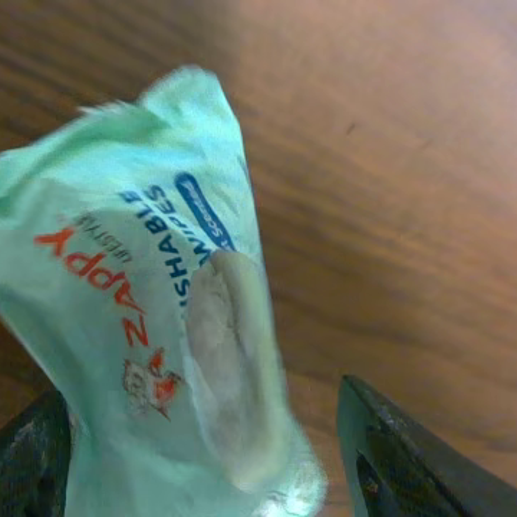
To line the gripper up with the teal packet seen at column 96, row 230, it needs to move 17 millimeters left.
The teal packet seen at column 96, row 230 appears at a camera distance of 89 millimeters.
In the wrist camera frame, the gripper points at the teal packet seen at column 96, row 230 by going up.
